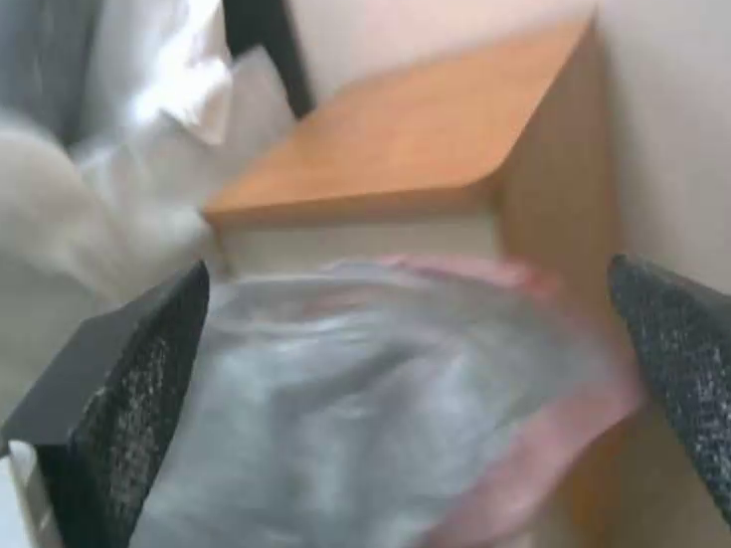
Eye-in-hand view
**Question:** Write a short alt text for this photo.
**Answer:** Blurry gripper view of plastic and wooden furniture

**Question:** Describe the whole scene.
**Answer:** A blurry, tilted view shows two dark gripper fingers on either side of a shiny, greyish plastic-like item with pink along its edge. Behind it is a piece of furniture with an orange-brown wooden top, standing near a pale wall. More pale, crinkled material fills the left side.

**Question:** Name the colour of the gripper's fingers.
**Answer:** The gripper's fingers are black with pale speckles.

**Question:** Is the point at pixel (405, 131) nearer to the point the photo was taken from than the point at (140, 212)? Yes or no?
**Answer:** yes

